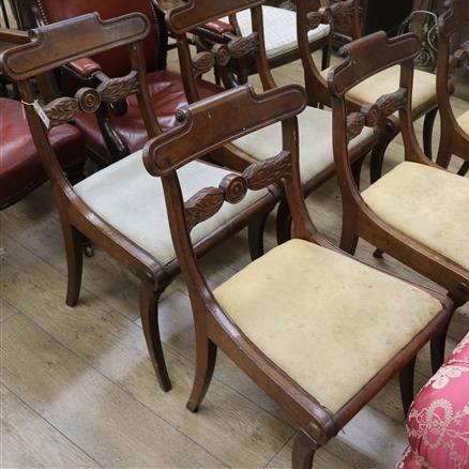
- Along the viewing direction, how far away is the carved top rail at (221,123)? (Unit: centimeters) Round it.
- 198 cm
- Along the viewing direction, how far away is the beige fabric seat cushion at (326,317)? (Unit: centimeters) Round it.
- 203 cm
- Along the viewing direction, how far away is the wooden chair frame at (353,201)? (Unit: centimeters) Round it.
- 239 cm
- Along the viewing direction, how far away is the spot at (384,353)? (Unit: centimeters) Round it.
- 198 cm
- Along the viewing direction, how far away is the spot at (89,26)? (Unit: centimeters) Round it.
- 234 cm
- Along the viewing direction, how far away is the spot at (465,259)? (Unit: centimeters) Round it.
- 225 cm
